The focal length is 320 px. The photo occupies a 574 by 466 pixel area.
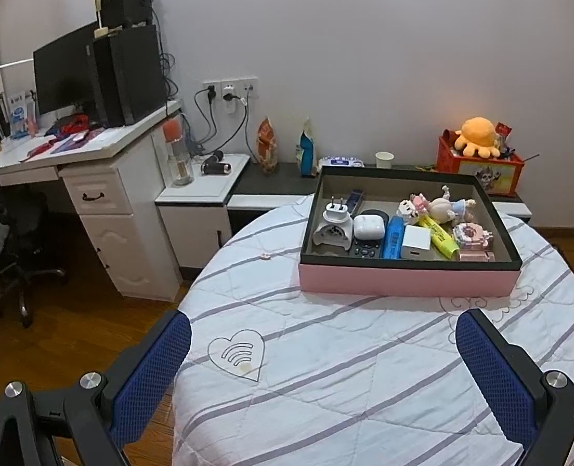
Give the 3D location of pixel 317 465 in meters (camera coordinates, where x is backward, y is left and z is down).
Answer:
(-0.226, -0.021, 0.203)

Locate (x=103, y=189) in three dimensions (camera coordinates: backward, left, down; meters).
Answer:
(-0.979, 0.642, -0.143)

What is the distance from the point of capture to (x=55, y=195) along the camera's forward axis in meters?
1.808

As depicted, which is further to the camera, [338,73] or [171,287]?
[171,287]

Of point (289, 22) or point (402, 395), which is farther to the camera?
point (289, 22)

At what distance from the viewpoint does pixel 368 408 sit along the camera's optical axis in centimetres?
26.5

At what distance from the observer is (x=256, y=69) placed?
3.887 ft

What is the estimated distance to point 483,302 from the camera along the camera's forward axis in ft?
1.123

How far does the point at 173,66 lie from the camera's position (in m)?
1.216

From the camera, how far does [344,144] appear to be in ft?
4.325

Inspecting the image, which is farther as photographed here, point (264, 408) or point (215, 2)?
point (215, 2)

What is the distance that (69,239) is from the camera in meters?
1.798

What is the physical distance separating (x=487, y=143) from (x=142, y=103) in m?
1.331

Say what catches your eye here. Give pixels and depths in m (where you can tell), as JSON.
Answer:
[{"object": "round bench", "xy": [380, 397], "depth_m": 0.272}, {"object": "dark remote", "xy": [366, 249]}, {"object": "red toy box", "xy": [479, 171]}]

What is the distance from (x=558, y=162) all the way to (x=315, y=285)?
5.110 feet

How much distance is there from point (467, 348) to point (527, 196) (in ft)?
5.497

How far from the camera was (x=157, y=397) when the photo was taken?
83 millimetres

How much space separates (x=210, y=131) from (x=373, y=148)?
28.67 inches
